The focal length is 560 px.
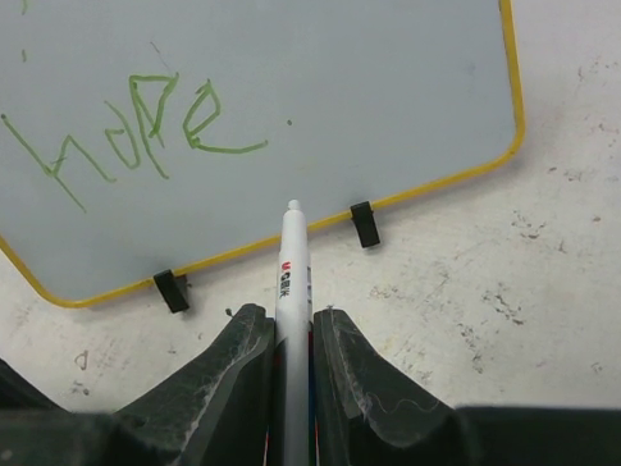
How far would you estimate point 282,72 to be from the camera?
1.056 ft

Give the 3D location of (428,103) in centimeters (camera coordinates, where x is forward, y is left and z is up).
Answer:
(34.0, -7.1, 7.9)

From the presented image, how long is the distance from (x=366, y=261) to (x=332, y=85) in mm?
122

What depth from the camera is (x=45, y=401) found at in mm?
310

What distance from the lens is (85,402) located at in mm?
385

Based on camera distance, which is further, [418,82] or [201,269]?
[201,269]

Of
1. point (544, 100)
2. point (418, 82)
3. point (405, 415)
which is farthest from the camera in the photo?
point (544, 100)

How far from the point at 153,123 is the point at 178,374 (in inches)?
10.41

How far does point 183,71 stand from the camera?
0.32 meters

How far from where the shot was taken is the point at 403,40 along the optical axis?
0.32m

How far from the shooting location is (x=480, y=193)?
1.266ft

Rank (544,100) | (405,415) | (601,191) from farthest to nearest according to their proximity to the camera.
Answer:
1. (544,100)
2. (601,191)
3. (405,415)

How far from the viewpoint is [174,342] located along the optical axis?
0.39 m

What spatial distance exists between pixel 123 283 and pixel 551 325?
11.22 inches

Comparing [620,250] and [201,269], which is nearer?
[620,250]

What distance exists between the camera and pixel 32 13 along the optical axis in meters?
0.29

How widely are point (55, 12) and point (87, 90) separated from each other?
4.3 cm

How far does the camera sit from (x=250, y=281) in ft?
1.31

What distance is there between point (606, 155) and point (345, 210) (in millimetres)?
180

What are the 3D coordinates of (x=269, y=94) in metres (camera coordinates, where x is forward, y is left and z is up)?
(0.328, 0.024, 0.081)

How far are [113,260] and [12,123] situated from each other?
109mm

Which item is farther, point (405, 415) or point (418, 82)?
point (418, 82)

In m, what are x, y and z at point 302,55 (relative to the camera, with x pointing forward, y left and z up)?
(0.317, 0.004, 0.100)
